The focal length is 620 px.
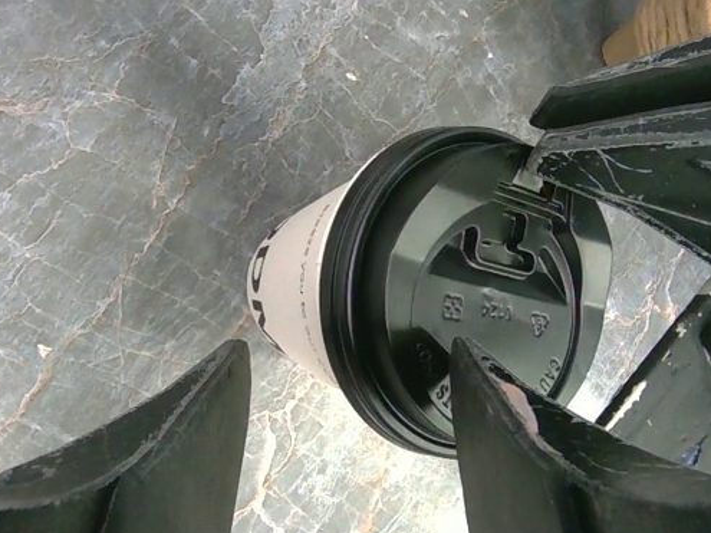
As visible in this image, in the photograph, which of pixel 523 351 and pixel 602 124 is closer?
pixel 602 124

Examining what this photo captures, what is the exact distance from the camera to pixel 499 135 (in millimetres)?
161

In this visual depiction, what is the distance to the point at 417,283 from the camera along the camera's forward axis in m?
0.15

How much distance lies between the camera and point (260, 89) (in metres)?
0.26

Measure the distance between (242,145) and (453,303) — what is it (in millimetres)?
138

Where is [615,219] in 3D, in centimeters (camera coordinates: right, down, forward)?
(14.6, -2.7, 34.9)

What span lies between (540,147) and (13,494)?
127 millimetres

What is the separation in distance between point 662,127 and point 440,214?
0.05 meters

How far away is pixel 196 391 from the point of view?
107mm

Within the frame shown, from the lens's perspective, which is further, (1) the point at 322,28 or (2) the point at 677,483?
(1) the point at 322,28

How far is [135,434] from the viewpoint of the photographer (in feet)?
0.29

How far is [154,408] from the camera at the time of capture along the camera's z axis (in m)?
0.10

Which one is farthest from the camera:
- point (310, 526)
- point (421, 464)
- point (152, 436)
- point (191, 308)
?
point (421, 464)

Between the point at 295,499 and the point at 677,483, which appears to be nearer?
the point at 677,483

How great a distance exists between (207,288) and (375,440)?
0.10m

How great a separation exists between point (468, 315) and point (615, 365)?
23.0 cm

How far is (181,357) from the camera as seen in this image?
244 millimetres

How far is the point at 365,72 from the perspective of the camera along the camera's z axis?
0.28m

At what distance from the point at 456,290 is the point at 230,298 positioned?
0.12 m

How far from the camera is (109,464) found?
78 mm

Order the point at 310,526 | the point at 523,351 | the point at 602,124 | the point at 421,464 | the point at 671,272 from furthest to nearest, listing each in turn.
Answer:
the point at 671,272, the point at 421,464, the point at 310,526, the point at 523,351, the point at 602,124

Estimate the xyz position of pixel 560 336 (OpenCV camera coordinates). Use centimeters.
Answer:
(5.6, 1.9, 16.9)

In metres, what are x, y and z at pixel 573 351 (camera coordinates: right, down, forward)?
(0.061, 0.024, 0.172)
